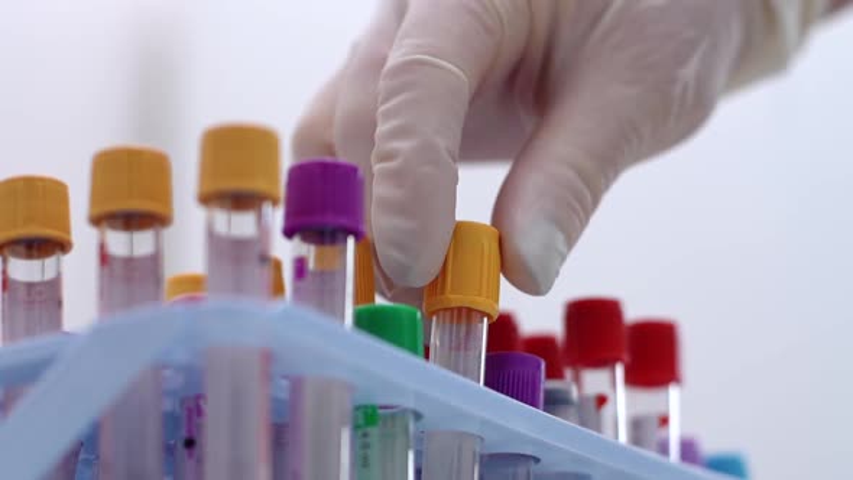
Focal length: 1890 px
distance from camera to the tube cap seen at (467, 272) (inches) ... 16.4
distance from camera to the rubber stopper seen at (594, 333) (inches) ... 18.9
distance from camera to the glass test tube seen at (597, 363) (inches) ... 19.2
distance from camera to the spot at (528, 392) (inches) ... 16.7
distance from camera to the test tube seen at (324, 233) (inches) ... 14.9
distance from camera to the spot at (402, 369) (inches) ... 13.9
